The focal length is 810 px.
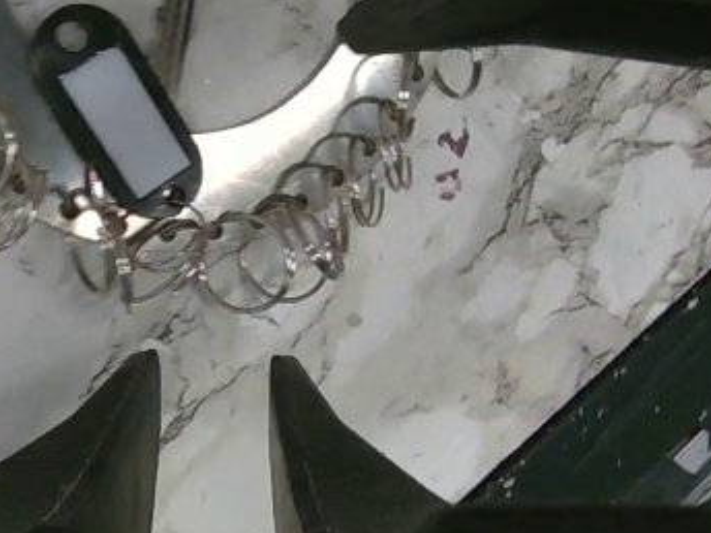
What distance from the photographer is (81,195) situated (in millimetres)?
169

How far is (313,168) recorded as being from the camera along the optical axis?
0.198m

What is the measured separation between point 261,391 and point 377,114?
0.075m

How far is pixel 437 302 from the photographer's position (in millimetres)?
225

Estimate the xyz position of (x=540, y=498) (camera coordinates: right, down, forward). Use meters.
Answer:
(0.057, 0.073, 0.261)

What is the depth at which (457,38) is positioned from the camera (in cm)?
13.3

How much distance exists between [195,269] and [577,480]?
151mm

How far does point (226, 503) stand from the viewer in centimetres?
20.2

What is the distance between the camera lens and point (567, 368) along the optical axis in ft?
0.836

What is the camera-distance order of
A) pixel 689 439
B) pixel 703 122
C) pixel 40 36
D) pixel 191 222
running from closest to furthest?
pixel 40 36 < pixel 191 222 < pixel 703 122 < pixel 689 439

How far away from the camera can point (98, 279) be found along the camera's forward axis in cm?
17.5

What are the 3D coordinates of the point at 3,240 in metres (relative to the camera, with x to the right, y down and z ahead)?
(-0.074, -0.005, 0.163)

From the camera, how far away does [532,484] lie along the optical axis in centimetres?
25.8

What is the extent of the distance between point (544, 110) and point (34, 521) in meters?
0.192

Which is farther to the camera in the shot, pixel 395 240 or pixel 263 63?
pixel 395 240

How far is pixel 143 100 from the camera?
0.172m

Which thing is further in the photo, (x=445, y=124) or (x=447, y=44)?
(x=445, y=124)

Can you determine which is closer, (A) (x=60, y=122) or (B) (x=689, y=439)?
(A) (x=60, y=122)

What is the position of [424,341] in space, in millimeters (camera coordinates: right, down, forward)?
(18, 21, 225)

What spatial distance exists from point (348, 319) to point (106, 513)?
0.124 metres

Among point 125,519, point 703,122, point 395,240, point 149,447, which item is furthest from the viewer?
point 703,122

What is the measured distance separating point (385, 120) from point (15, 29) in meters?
0.091

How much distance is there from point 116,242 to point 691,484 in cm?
22.2
